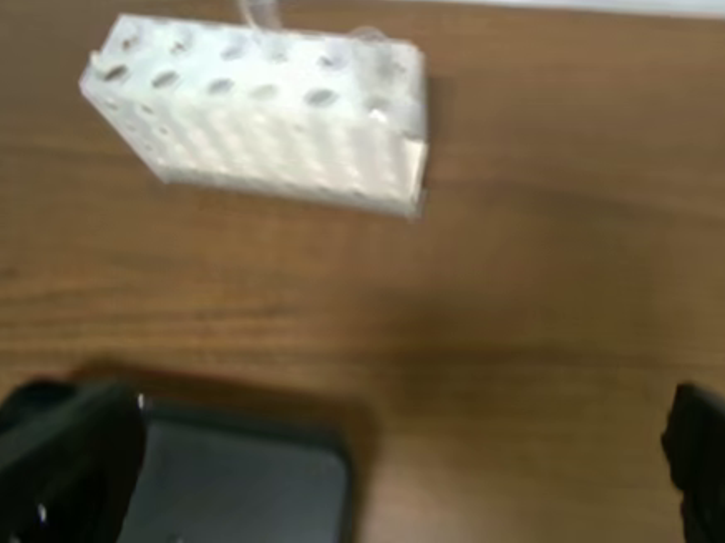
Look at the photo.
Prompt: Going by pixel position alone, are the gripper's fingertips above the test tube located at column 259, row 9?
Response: No.

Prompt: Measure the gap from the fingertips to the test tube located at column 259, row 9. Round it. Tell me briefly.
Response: 41 cm.

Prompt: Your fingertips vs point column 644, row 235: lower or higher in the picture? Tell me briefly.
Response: The fingertips are lower in the picture.

